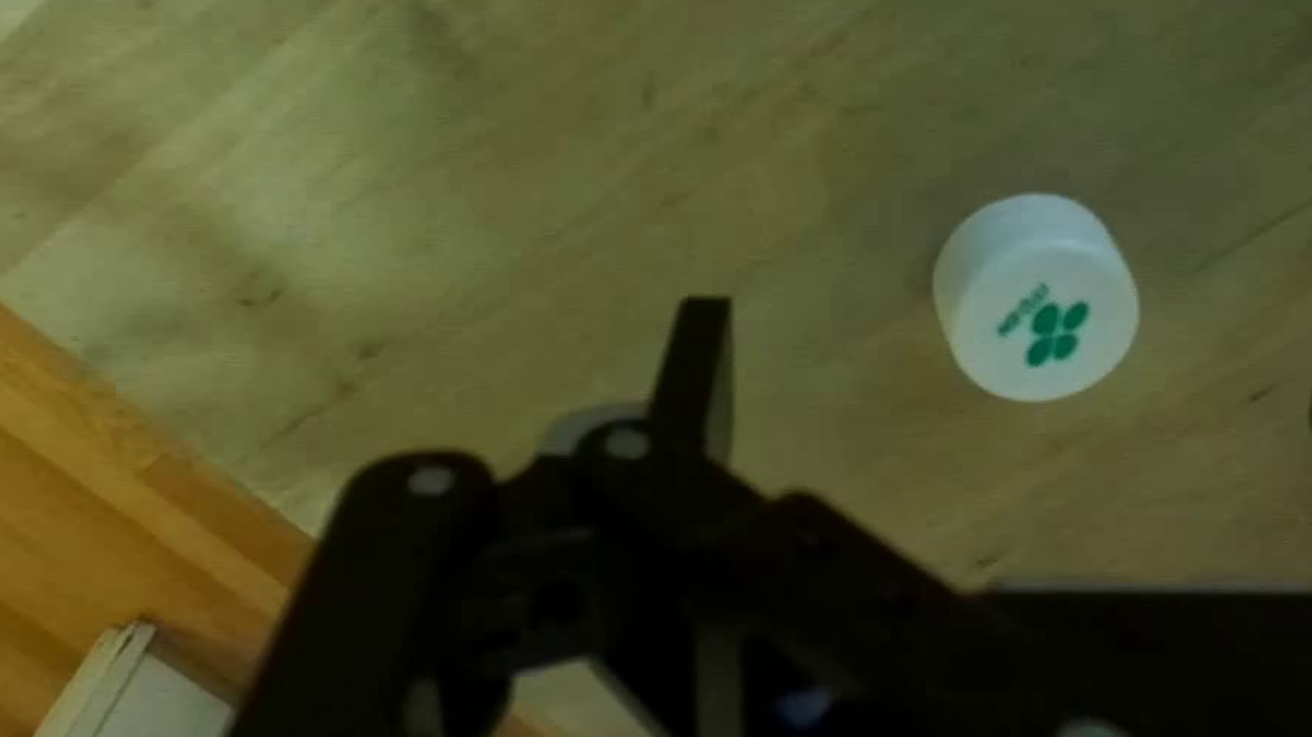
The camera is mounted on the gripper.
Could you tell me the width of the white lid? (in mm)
Approx. 29 mm.
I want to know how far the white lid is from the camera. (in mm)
Approx. 165 mm.
